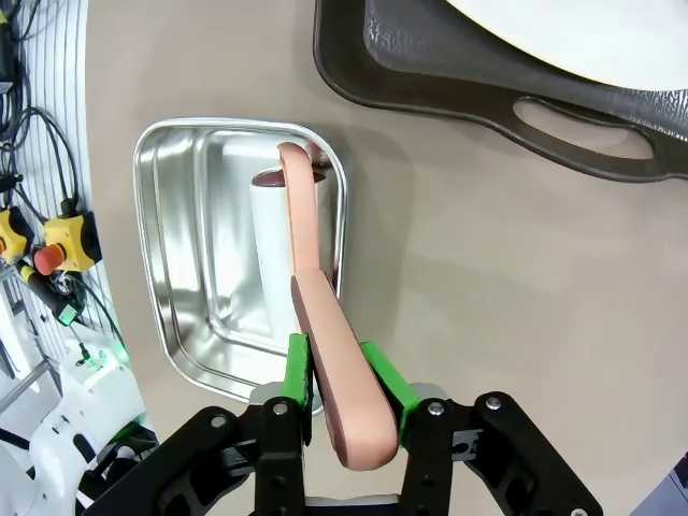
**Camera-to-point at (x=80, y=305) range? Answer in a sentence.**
The point at (x=80, y=305) sits 58.3 cm from the camera.

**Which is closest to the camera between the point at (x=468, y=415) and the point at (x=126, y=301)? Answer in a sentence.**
Of the point at (x=126, y=301) and the point at (x=468, y=415), the one nearer the lens is the point at (x=468, y=415).

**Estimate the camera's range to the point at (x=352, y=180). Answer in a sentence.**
Seen from the camera, the point at (x=352, y=180) lies at a depth of 22.7 cm.

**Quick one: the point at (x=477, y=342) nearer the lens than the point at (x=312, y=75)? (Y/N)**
N

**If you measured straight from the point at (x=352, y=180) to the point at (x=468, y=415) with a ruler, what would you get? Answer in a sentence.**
As the crow flies, the point at (x=352, y=180) to the point at (x=468, y=415) is 15.7 cm.

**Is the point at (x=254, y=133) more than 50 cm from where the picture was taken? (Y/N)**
N

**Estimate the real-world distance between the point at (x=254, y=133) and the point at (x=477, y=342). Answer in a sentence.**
The point at (x=254, y=133) and the point at (x=477, y=342) are 19.8 cm apart.

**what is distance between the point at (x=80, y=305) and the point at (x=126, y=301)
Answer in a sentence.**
The real-world distance between the point at (x=80, y=305) and the point at (x=126, y=301) is approximately 37.0 cm.

